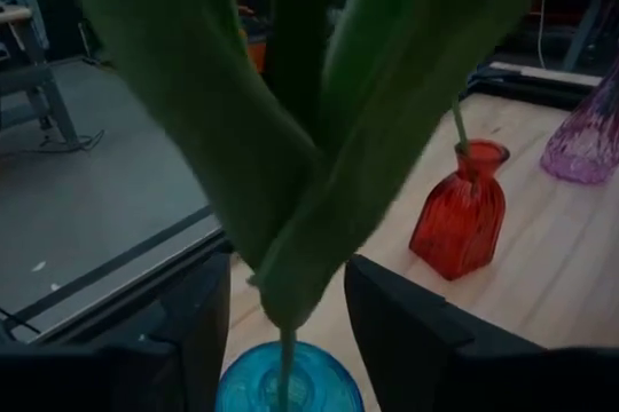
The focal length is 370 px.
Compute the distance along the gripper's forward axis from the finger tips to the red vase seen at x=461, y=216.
Around 7.2 inches to go.
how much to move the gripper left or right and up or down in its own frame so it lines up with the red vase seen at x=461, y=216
Shift 6.0 inches to the right and 2.0 inches down.
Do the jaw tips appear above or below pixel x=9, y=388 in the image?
In the image, the jaw tips are above pixel x=9, y=388.
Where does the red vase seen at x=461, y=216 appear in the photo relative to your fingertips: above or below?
In the photo, the red vase seen at x=461, y=216 is above the fingertips.
